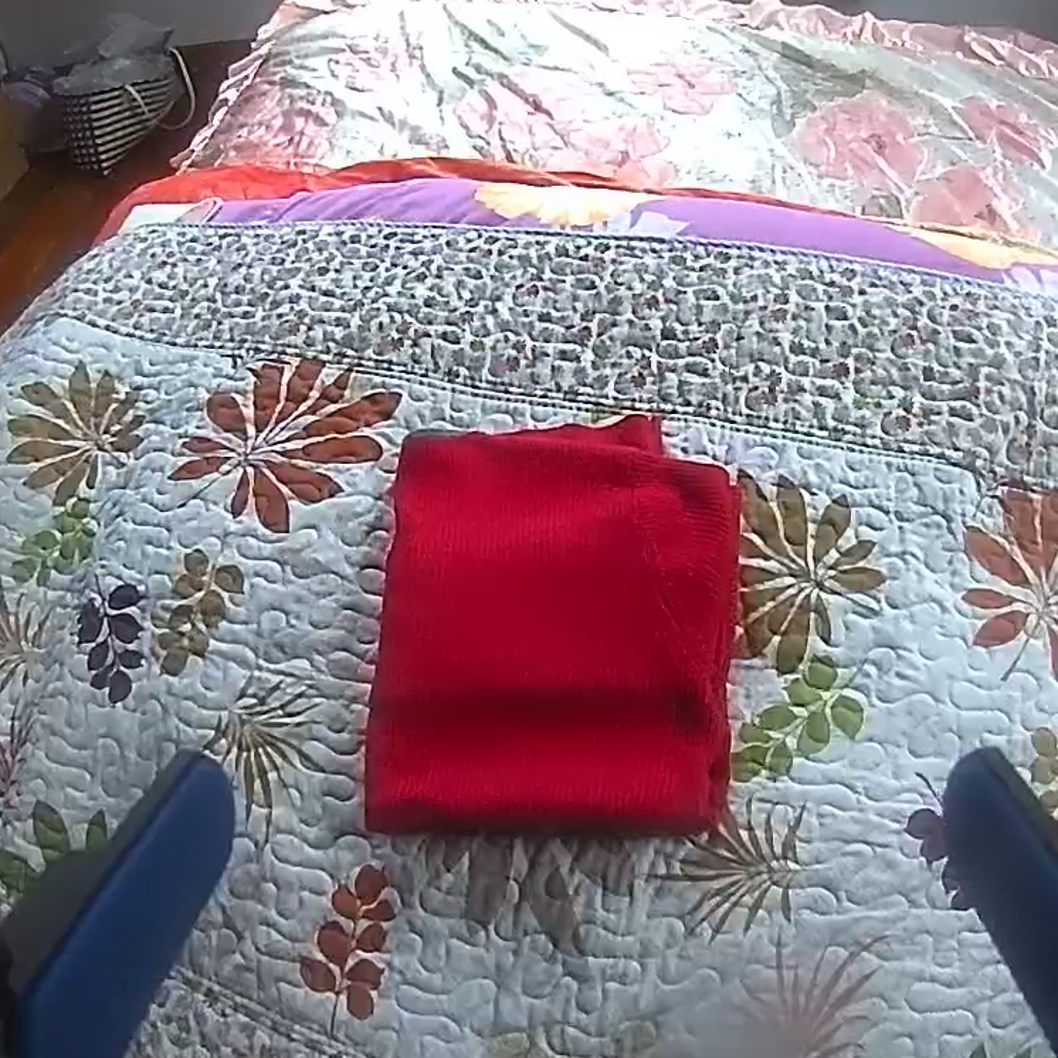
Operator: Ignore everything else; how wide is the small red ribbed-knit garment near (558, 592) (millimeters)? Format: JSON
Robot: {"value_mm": 227}
